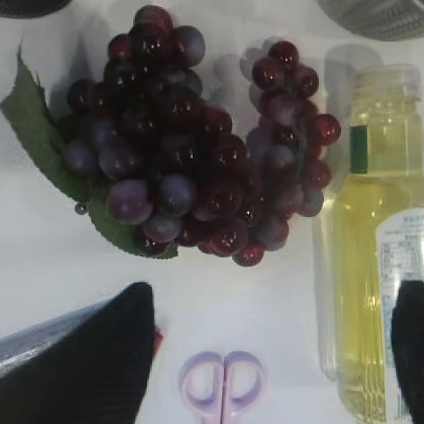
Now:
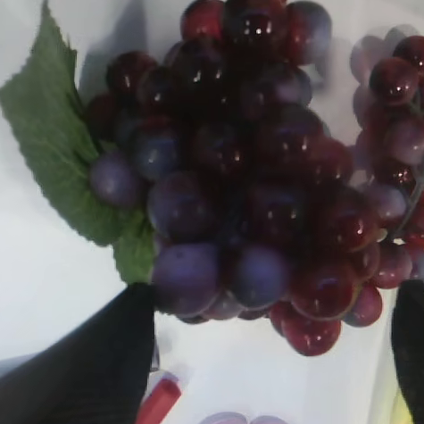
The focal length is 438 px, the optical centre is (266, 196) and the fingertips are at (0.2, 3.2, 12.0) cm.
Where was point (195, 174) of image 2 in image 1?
[126, 138]
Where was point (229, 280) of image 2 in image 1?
[157, 197]
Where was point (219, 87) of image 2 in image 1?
[135, 87]
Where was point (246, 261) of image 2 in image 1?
[165, 182]
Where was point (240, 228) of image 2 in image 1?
[161, 169]
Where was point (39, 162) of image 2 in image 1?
[31, 146]
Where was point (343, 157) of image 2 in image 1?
[223, 117]
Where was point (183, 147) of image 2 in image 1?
[117, 125]
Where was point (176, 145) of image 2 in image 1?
[113, 126]
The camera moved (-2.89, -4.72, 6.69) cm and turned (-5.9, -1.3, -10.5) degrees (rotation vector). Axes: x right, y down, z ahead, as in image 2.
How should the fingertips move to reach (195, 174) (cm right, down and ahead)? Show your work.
Same point in image 1: (126, 138)
Lens distortion: small
Corrected for the turn = (126, 138) rotated by (5.9, 1.3, 10.5) degrees = (151, 68)
Shift in y = 68 - 174 = -106 px
Pixels from centre = 68 - 196 = -128 px
Depth = (focal length · move down - pixels from centre · move ahead) / shift = (438 · (-4.72) - (-128) · 6.69) / (-106) = (-2067.36 - (-856.32)) / (-106) = -1211.04 / (-106) = 11.4 cm
Right of the camera = (x - centre x) · depth / focal length = (195 - 266) · 11.4 / 438 = -1.8 cm
Down from the camera = (y - centre y) · depth / focal length = (174 - 196) · 11.4 / 438 = -0.6 cm
From the fingertips = (right, down, depth) - fingertips = (-1.8, -0.6, 11.4) - (0.2, 3.2, 12.0) = (-2.0, -3.8, -0.6) cm
Would closing now pinch that exact spot? no
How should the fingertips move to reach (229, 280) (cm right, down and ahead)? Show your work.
Same point in image 1: (157, 197)
Lens distortion: small
Corrected for the turn = (157, 197) rotated by (5.9, 1.3, 10.5) degrees = (172, 133)
Shift in y = 133 - 280 = -147 px
Pixels from centre = 133 - 196 = -63 px
Depth = (focal length · move down - pixels from centre · move ahead) / shift = (438 · (-4.72) - (-63) · 6.69) / (-147) = (-2067.36 - (-421.47)) / (-147) = -1645.89 / (-147) = 11.2 cm
Right of the camera = (x - centre x) · depth / focal length = (229 - 266) · 11.2 / 438 = -0.9 cm
Down from the camera = (y - centre y) · depth / focal length = (280 - 196) · 11.2 / 438 = 2.1 cm
From the fingertips = (right, down, depth) - fingertips = (-0.9, 2.1, 11.2) - (0.2, 3.2, 12.0) = (-1.1, -1.1, -0.8) cm
Would closing now pinch that exact spot? maybe
